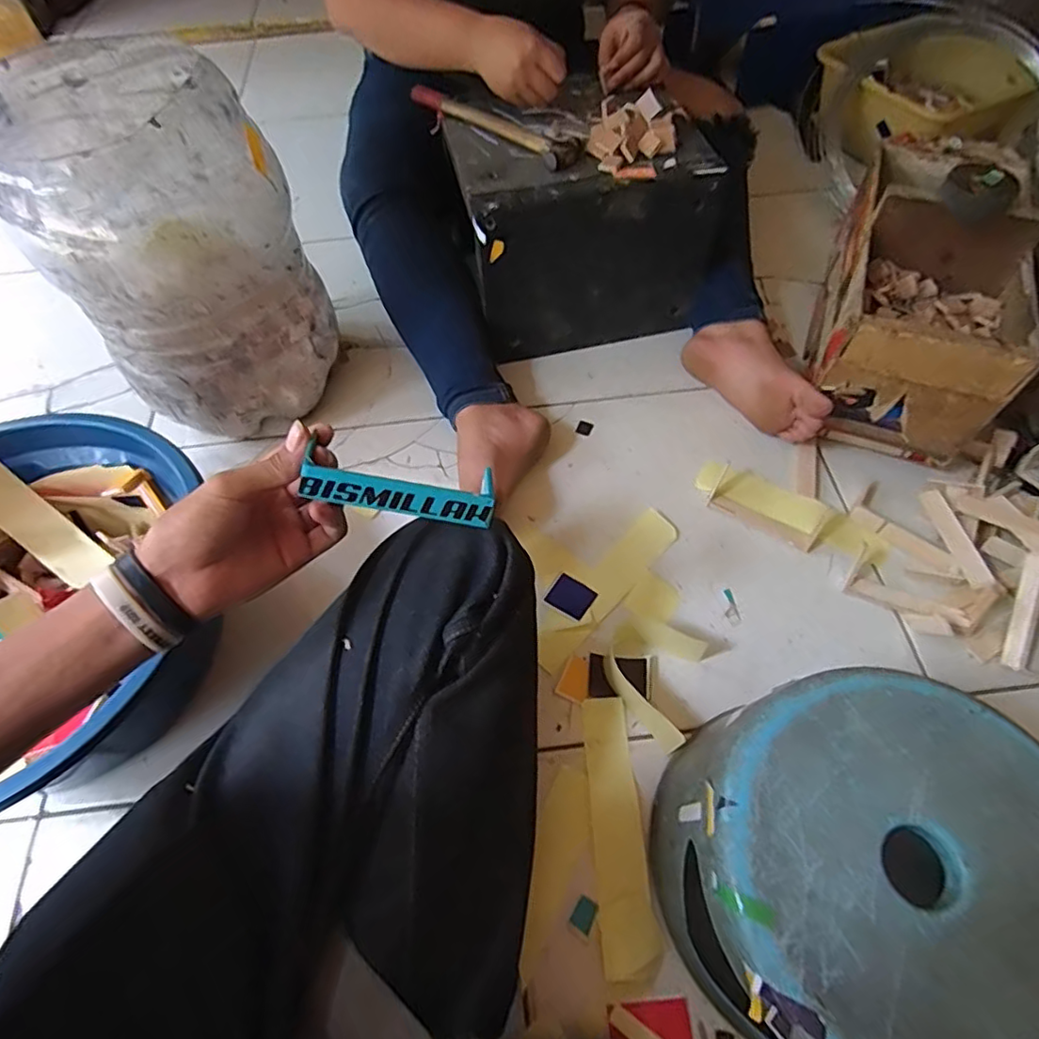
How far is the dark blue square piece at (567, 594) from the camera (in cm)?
59.9
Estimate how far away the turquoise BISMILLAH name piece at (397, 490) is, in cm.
35.0
